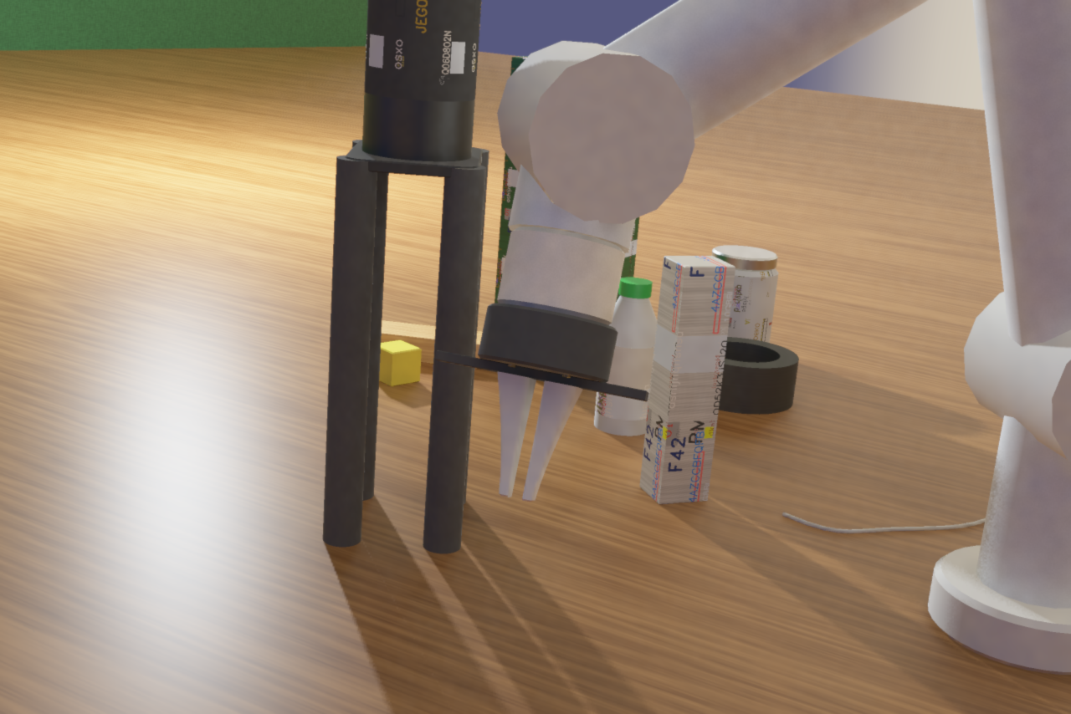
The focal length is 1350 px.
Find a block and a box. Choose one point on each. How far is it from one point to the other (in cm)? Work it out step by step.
Block: at (399, 363), depth ~ 133.0 cm
Box: at (686, 378), depth ~ 106.1 cm
Gap across the image ~ 25.3 cm
Depth gap = 133.0 - 106.1 = 26.9 cm
Total distance = sqrt(gap across the image**2 + depth gap**2) = sqrt(25.3**2 + 26.9**2) = 36.9 cm
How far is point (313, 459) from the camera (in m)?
1.125
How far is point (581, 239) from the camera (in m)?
0.791
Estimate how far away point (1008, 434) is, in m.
0.876
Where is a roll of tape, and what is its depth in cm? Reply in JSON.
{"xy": [757, 379], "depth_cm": 132.6}
